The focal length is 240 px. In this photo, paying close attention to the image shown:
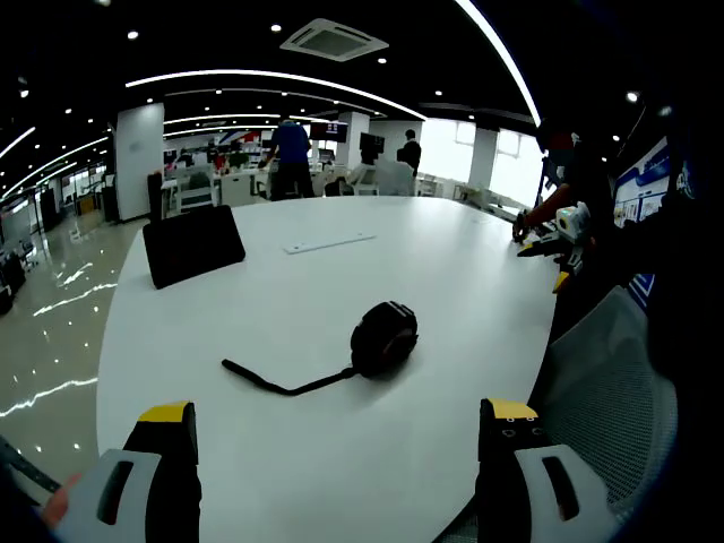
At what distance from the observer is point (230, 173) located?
8.812 feet

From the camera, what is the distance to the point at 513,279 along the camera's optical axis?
2.003 feet

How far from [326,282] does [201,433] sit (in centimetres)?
35.5

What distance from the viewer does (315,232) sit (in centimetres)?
73.4

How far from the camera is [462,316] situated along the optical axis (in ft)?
1.400

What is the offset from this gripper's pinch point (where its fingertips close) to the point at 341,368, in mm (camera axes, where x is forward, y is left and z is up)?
(185, 15, -48)

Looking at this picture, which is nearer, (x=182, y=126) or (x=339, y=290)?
(x=339, y=290)

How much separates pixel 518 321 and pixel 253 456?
0.530 m

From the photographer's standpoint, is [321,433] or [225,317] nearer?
[321,433]

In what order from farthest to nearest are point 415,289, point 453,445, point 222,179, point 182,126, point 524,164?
point 182,126 → point 524,164 → point 222,179 → point 415,289 → point 453,445

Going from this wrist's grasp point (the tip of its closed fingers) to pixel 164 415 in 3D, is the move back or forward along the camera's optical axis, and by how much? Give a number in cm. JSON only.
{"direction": "back", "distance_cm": 4.2}

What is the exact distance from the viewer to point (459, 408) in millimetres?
253

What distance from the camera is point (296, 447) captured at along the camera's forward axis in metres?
0.201

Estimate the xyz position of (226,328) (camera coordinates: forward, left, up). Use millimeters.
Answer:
(332, 188, -65)

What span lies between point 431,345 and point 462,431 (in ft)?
0.492

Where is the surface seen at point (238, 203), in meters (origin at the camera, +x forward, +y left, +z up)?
(2.785, 1.461, 1.089)

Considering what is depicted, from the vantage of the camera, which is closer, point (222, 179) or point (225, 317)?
point (225, 317)

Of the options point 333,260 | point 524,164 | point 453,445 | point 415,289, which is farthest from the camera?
point 524,164

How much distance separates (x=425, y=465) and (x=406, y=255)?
547mm

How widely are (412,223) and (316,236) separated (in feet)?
1.568

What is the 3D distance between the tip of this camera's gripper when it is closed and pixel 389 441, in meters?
0.152

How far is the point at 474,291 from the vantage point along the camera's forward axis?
0.518 m

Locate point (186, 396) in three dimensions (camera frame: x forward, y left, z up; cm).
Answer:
(22.0, 19.8, -13.4)

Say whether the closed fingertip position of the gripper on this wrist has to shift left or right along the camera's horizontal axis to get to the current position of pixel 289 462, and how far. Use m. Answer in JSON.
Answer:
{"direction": "left", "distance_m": 0.063}

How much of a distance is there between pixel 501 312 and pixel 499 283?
16.7 centimetres

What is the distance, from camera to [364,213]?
1.023 metres

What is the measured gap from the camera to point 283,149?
2.522 meters
